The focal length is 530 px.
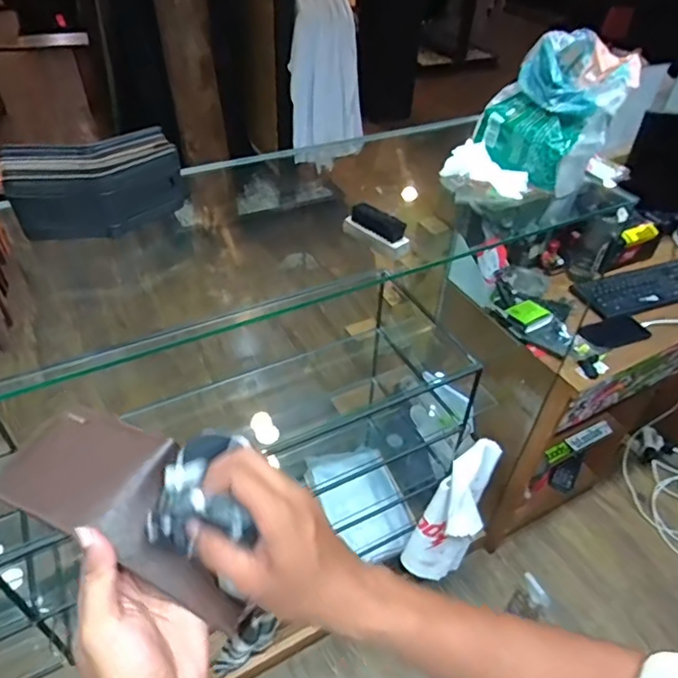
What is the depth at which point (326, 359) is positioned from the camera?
84.98 inches

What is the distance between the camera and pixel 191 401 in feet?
6.344

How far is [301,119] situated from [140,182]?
2.120m

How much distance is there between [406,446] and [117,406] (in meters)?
1.163

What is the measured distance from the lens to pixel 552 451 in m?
1.517

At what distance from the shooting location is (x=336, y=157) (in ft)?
8.984

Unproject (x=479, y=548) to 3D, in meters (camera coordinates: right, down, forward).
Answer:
(0.426, 0.634, 1.613)

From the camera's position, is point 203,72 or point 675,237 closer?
point 675,237

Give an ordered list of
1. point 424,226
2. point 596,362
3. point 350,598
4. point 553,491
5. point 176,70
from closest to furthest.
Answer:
point 350,598 < point 596,362 < point 424,226 < point 553,491 < point 176,70

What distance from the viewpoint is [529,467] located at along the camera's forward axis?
142.3 centimetres

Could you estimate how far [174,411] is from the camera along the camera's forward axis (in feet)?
6.272

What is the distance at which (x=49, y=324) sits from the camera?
2.160 m

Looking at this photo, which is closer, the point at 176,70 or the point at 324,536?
the point at 324,536

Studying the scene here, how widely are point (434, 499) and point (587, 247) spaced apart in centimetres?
76.9

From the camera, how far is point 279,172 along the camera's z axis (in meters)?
2.721

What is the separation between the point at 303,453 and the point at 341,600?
120.0 cm

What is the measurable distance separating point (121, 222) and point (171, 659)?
1.758ft

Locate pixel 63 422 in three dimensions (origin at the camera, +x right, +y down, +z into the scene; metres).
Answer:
(-0.990, 0.301, 1.916)

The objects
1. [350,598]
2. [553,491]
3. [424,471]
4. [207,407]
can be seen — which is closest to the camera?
[350,598]

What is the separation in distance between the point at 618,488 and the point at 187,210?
2236 millimetres

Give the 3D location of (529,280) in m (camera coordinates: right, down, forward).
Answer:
(0.494, -0.151, 1.381)

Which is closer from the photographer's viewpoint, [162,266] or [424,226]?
[424,226]

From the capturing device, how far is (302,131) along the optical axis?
2650 millimetres
